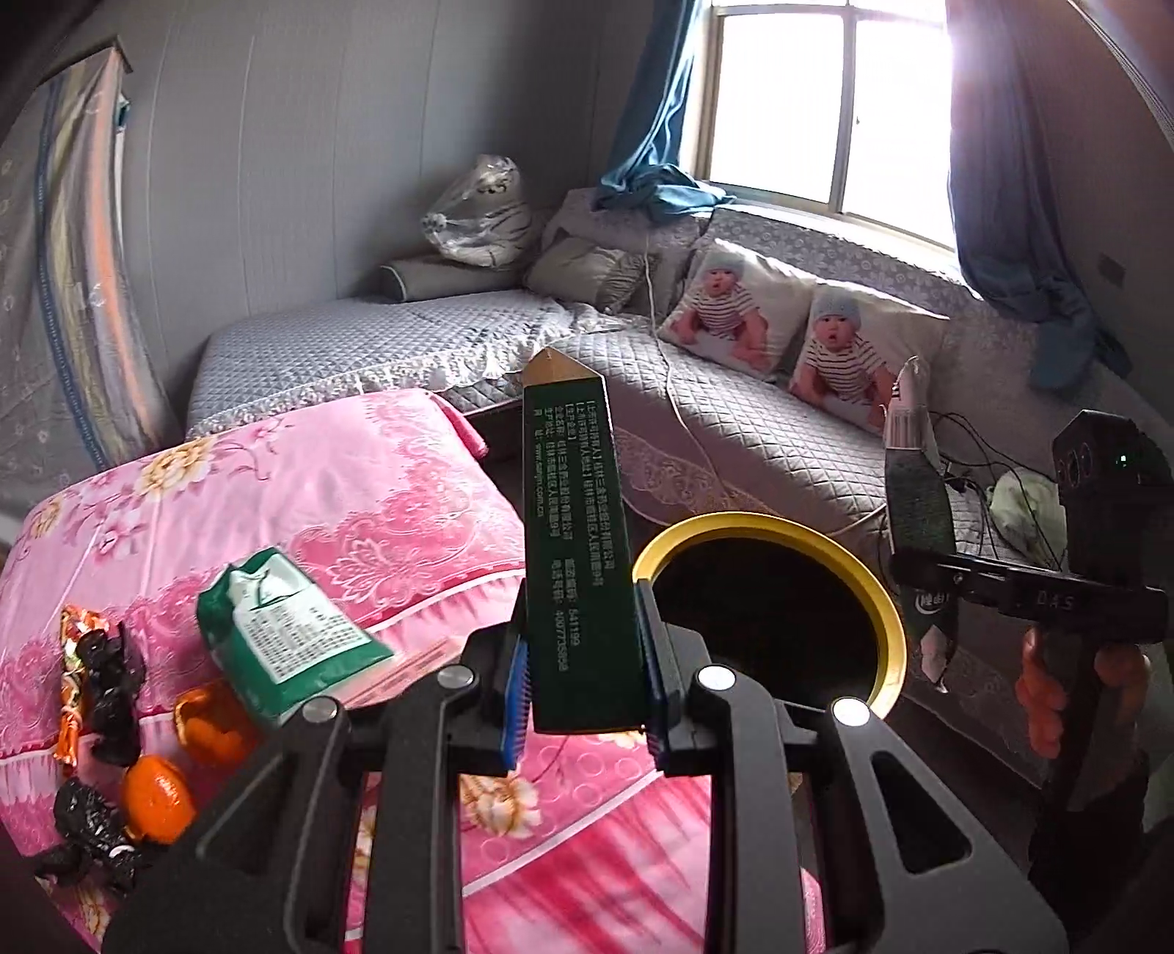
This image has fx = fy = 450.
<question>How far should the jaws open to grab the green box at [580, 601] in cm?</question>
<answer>2.3 cm</answer>
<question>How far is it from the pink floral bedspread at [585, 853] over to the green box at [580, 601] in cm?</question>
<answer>17.6 cm</answer>
